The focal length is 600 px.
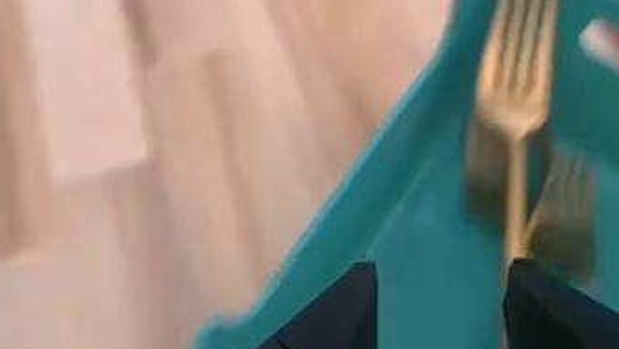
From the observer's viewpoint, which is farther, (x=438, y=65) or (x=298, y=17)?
(x=298, y=17)

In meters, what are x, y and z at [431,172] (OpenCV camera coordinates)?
(0.053, -0.001, 0.253)

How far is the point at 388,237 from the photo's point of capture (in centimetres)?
24.3

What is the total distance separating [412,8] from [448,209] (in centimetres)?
12.2

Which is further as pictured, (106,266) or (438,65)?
(106,266)

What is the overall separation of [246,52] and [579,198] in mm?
171

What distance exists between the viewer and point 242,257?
0.25 meters

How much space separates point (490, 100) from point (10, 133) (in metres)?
0.20

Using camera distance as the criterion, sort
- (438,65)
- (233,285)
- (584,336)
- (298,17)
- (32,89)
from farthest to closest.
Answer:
(298,17)
(32,89)
(233,285)
(438,65)
(584,336)

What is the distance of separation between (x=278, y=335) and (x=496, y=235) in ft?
0.63

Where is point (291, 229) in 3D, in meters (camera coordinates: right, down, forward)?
(-0.007, 0.023, 0.255)

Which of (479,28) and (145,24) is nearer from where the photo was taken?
(479,28)

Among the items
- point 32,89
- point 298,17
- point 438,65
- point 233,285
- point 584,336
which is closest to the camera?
point 584,336

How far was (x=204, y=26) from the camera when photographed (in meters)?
0.31

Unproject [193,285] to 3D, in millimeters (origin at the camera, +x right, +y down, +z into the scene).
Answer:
(-44, 44, 244)

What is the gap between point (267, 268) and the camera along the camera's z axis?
0.25 meters

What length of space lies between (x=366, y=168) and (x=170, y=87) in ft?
0.41

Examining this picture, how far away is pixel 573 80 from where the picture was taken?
240mm

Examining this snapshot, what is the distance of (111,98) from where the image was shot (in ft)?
0.94

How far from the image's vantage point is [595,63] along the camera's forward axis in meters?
0.23

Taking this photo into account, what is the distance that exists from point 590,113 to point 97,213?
0.21 metres

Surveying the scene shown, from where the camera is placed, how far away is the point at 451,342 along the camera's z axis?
227 mm

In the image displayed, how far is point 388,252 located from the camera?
9.56 inches
